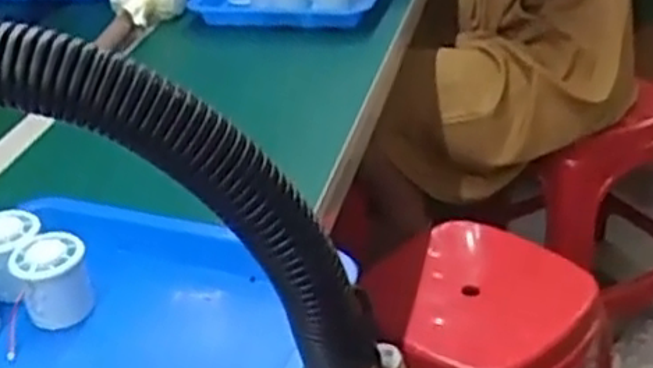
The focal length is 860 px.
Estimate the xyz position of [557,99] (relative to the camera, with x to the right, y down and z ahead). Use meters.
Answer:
(0.359, -0.131, 1.357)

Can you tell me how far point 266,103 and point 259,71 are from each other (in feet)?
0.347

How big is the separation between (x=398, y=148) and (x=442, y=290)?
32.1 cm

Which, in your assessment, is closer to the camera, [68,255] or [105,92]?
[105,92]

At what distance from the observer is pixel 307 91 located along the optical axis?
138.2cm

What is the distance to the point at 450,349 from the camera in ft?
3.297

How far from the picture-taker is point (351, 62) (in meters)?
1.279

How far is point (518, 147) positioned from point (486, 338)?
410 millimetres

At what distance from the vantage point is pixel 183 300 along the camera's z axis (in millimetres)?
686

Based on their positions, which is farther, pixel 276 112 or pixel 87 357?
pixel 276 112

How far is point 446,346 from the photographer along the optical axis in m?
1.010

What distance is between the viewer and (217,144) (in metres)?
0.292

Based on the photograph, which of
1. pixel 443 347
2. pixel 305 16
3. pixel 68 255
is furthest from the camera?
pixel 305 16

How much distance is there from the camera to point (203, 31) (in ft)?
3.967

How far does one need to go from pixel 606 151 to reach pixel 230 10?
2.133 ft

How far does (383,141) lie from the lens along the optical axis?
1.348 meters

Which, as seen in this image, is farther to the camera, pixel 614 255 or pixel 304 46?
pixel 614 255

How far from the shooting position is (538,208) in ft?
5.736

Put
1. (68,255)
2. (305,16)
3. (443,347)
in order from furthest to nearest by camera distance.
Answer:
(305,16) → (443,347) → (68,255)

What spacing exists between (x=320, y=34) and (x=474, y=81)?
29.1 cm

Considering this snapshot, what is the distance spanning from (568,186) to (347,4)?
0.561 meters

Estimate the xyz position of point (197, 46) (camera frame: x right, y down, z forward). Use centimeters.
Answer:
(-18.9, -20.0, 124.7)

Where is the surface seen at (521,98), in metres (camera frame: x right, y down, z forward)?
(0.302, -0.133, 1.353)
